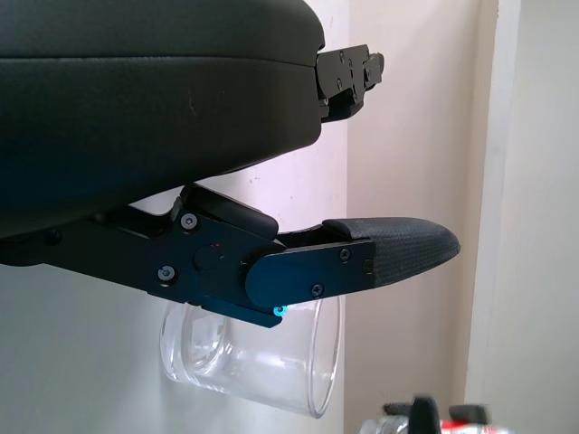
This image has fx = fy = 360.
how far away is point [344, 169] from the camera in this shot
52.0 cm.
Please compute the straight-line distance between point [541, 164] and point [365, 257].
They're about 53.5 cm apart.
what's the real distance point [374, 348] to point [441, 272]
It comes to 17.1 cm.
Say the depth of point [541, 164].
That's 50.0 cm.
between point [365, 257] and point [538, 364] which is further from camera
I think point [538, 364].
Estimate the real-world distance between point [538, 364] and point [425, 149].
37.8 cm or so.
